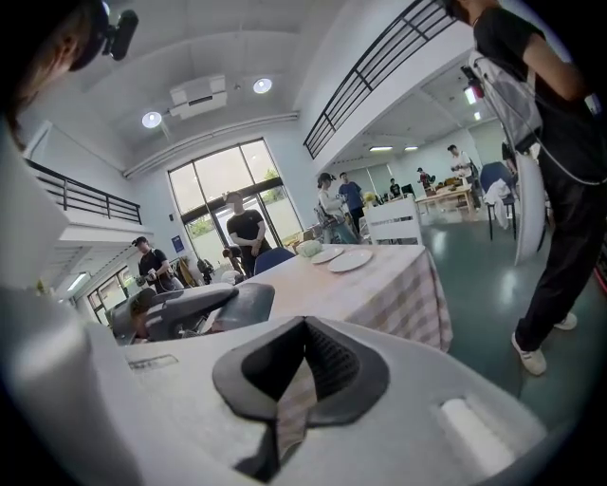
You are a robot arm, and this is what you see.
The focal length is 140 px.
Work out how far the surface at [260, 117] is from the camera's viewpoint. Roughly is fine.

137 inches

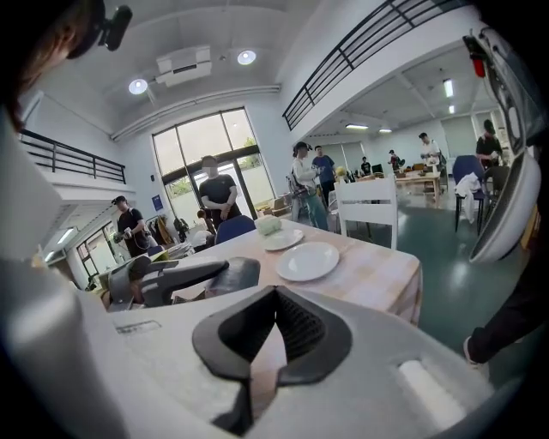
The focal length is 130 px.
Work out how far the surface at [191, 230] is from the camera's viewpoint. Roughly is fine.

140 inches

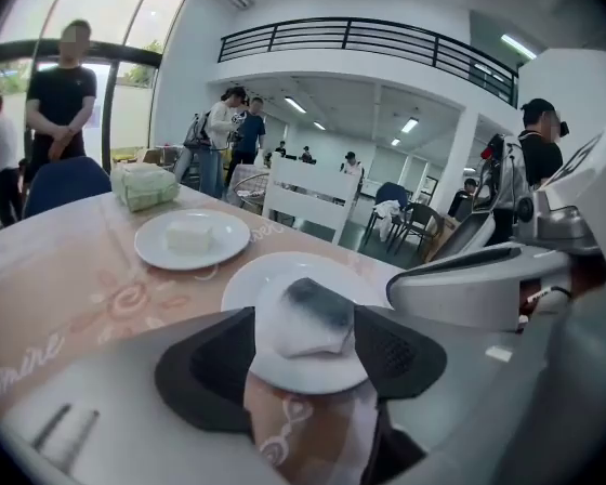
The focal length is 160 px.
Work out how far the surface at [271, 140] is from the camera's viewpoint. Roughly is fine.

182 inches

